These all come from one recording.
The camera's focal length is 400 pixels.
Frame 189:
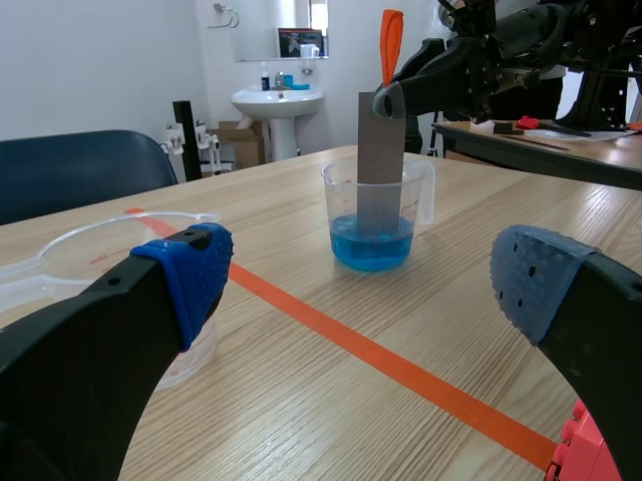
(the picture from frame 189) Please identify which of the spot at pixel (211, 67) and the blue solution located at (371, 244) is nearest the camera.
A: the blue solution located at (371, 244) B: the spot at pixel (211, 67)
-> A
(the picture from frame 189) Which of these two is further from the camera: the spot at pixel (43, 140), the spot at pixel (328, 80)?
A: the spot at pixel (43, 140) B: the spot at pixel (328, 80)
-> B
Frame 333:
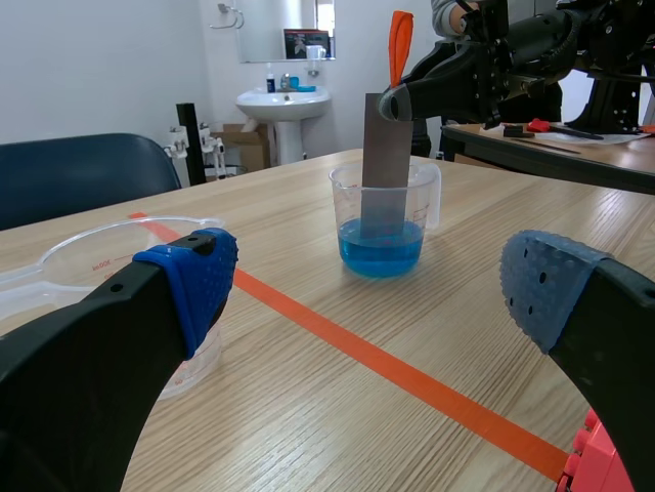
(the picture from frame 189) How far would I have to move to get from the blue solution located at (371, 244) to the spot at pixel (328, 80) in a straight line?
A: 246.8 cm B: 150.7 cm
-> A
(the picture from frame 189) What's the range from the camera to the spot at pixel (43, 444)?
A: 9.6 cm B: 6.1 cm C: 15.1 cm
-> B
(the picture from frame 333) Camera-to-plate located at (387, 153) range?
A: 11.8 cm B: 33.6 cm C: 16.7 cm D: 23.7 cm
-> B
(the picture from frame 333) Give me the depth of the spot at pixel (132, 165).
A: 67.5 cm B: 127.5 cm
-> A
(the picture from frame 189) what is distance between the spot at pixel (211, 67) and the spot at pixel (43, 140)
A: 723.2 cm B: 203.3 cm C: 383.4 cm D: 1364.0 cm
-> B
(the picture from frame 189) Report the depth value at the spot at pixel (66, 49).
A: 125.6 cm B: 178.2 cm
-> B
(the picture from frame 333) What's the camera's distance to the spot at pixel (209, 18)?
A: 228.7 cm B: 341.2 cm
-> A
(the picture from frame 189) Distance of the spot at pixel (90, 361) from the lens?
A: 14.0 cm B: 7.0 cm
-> B
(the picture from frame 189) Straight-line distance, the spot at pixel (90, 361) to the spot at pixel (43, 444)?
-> 1.4 cm
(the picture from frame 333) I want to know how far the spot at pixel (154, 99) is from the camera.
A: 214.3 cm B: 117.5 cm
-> A
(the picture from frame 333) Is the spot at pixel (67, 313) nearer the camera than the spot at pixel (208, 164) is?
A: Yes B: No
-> A
